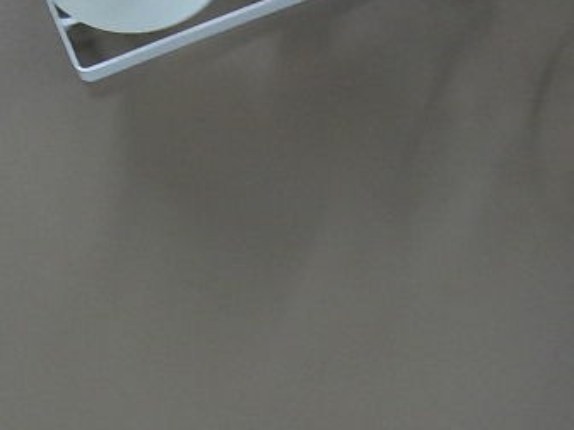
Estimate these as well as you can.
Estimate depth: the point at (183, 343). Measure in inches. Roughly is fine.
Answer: Approximately 14 in.
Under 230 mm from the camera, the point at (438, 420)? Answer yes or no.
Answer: No.
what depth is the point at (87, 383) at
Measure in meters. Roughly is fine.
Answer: Looks like 0.35 m.
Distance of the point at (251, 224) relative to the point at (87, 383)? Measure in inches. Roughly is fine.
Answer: Approximately 4 in.
